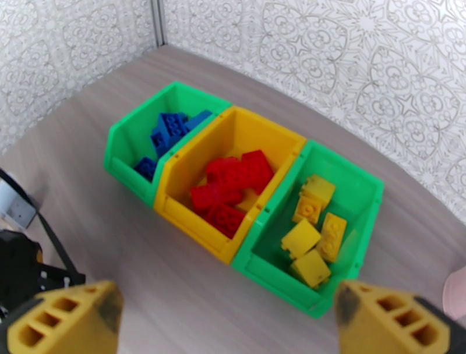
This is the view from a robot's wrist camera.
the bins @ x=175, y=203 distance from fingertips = 210 mm.
